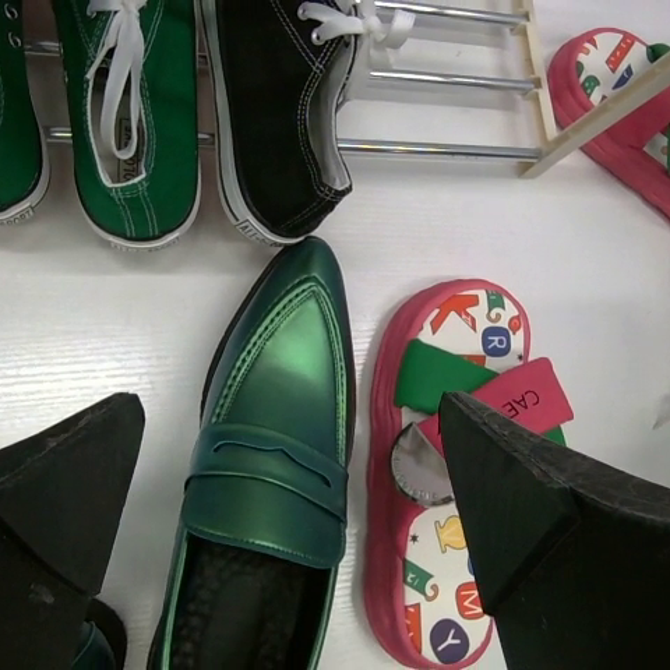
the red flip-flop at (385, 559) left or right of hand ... Right
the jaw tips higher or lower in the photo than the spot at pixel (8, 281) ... Lower
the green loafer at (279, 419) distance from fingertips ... 15.2 cm
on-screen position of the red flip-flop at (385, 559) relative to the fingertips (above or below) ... Below
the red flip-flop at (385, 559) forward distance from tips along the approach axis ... 2.7 cm
